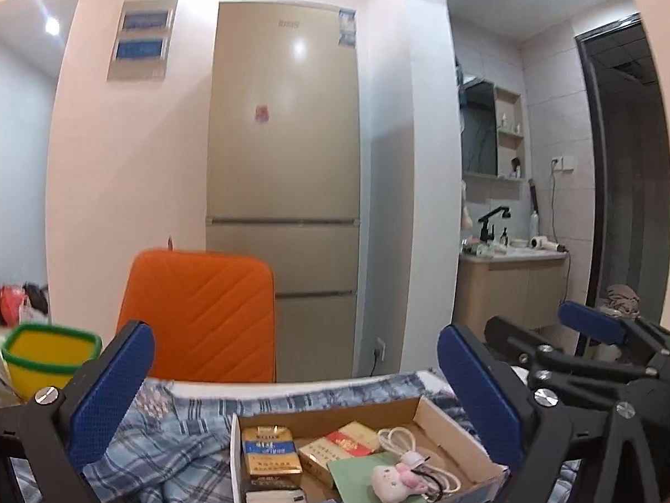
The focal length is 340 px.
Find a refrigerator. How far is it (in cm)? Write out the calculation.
Location: (284, 110)
Edge pixels: (207, 191), (359, 193)
Span in the image = √((359 - 207)² + (193 - 191)²) = 152 px
Actual span ≈ 51.4 cm
Distance = focal length · actual span / span in the image = 340 · 51.4 / 152 = 115.0 cm
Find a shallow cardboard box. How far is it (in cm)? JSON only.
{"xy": [435, 431], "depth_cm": 33.2}
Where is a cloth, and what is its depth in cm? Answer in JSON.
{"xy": [161, 479], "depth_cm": 23.5}
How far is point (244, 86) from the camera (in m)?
1.076
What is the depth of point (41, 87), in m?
2.494
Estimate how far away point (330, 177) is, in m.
1.142
